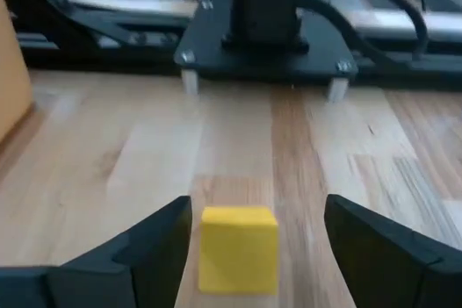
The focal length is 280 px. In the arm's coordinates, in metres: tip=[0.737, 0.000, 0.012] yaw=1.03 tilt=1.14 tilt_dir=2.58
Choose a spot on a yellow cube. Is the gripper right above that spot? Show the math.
Yellow cube: pixel (238, 248)
Where the gripper would land: (261, 209)
Offset right in the image ≈ -0.008 m
Offset up in the image ≈ -0.014 m
Image right, in the arm's axes = (cos(yaw), sin(yaw)) = (cos(1.03), sin(1.03)) = (0.515, 0.857)
Image up, in the arm's axes = (-sin(yaw), cos(yaw)) = (-0.857, 0.515)
Move = offset right · image right + offset up · image up = -0.008 · (0.515, 0.857) + (-0.014) · (-0.857, 0.515) = (0.008, -0.014) m
Goal = tip + move = (0.737, 0.000) + (0.008, -0.014) = (0.745, -0.014) m
Length of the move = √(0.008² + (-0.014)²) = 0.016 m
Lined up (within 0.02 m)? 0.016 < 0.02, so yes
